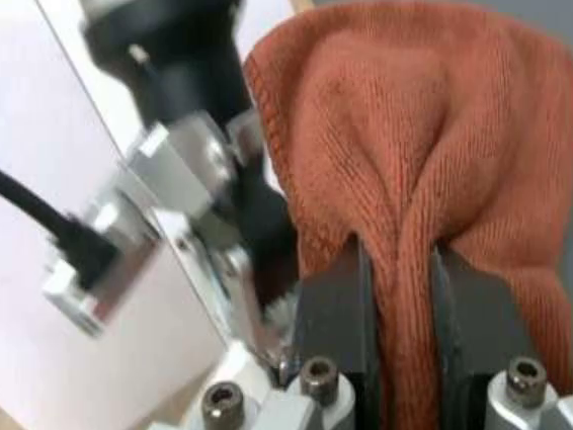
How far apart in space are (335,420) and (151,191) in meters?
0.16

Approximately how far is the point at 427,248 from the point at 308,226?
39 millimetres

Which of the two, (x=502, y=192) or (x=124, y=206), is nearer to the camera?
(x=502, y=192)

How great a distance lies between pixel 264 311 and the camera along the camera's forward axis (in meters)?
0.23

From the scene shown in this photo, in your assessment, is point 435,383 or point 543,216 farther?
point 543,216

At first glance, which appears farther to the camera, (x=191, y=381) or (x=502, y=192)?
(x=191, y=381)

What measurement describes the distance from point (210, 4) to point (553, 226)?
0.501ft

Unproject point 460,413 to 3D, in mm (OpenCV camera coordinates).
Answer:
(33, 28, 88)

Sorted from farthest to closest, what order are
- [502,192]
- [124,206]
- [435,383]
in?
[124,206] > [502,192] > [435,383]

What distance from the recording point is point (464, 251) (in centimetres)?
12.9

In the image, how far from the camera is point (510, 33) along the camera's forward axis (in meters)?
0.17

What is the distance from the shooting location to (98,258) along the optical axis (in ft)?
0.69

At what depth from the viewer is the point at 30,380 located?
1052 millimetres

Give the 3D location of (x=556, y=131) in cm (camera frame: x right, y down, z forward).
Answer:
(9.4, -2.2, 16.1)

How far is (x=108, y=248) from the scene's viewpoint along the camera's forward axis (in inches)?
8.35

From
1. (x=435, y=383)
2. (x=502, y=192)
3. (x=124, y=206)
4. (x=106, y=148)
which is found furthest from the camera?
(x=106, y=148)

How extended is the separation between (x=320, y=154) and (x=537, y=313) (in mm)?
67

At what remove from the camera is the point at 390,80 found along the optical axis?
142 mm

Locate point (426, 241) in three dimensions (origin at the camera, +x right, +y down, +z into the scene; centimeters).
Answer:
(3.5, 0.5, 11.9)

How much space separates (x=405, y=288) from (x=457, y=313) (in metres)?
0.02

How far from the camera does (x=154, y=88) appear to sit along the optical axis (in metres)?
0.22

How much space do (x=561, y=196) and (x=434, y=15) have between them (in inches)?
2.53

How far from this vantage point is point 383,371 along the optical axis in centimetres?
11.2
